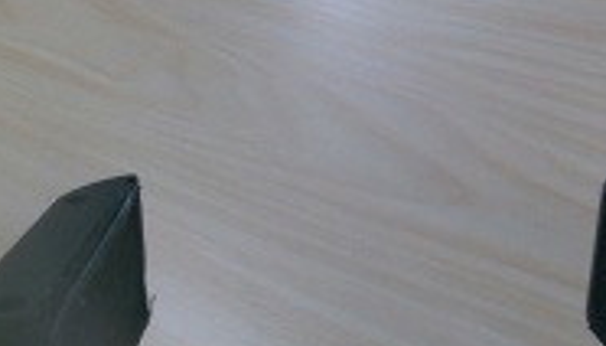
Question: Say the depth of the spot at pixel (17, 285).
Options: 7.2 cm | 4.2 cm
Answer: 7.2 cm

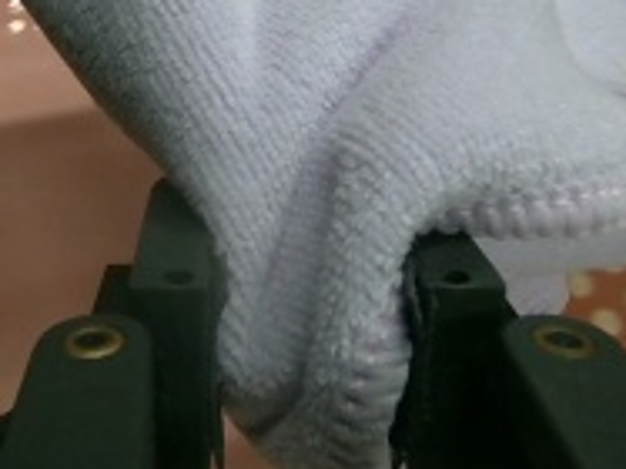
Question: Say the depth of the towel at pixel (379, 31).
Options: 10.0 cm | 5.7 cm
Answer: 10.0 cm

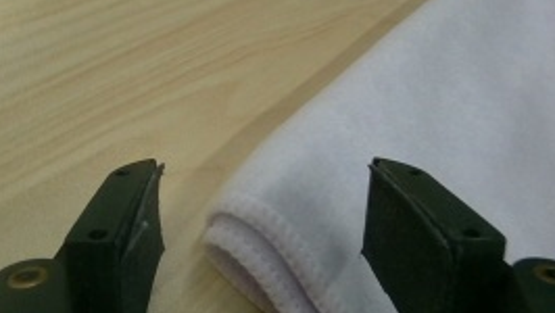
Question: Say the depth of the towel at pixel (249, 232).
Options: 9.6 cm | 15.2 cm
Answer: 9.6 cm

